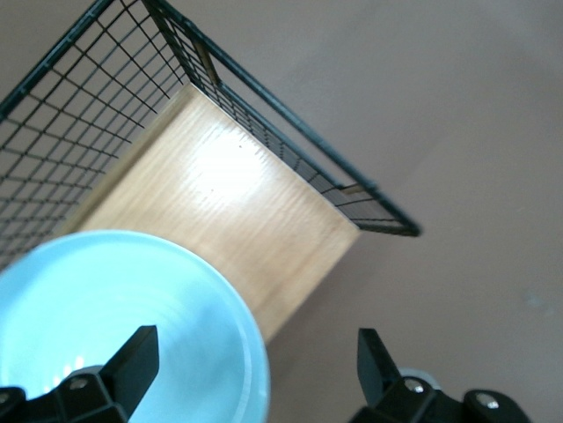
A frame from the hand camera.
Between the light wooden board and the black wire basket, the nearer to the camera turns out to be the light wooden board.
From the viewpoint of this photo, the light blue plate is 21.0 cm away.
